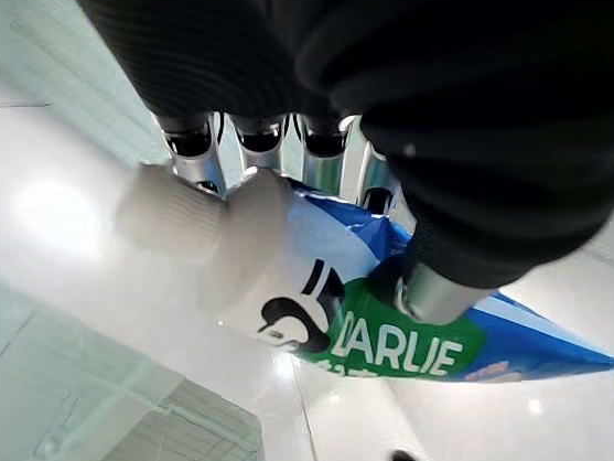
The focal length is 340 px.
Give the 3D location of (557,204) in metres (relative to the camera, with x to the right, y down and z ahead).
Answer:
(0.043, -0.004, 0.061)

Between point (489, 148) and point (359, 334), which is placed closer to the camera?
point (489, 148)

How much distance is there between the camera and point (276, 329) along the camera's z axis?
10.3 cm

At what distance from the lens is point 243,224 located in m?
0.092

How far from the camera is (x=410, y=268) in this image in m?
0.098

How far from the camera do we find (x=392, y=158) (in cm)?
7.2

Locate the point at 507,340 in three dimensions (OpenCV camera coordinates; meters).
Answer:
(0.077, 0.042, 0.131)

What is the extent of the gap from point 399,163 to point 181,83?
5.1 centimetres

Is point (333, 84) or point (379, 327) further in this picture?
point (379, 327)

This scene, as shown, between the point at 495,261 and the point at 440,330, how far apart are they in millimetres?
50

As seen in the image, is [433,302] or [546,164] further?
[433,302]

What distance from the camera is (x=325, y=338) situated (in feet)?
0.365

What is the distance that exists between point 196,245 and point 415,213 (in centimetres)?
5.3

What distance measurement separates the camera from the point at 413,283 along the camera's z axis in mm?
97

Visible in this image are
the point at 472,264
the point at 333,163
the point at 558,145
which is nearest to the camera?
the point at 558,145

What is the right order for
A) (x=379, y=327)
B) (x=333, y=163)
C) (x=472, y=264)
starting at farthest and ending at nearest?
(x=333, y=163)
(x=379, y=327)
(x=472, y=264)

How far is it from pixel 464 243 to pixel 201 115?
0.077 metres

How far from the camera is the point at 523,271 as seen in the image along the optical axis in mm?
76

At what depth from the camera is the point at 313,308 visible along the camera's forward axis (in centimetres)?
10.3

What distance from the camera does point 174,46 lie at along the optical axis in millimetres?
65

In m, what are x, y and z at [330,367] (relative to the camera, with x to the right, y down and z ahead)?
(0.009, 0.052, 0.127)

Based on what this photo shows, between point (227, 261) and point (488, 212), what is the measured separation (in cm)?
6.0

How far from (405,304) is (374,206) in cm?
6.9
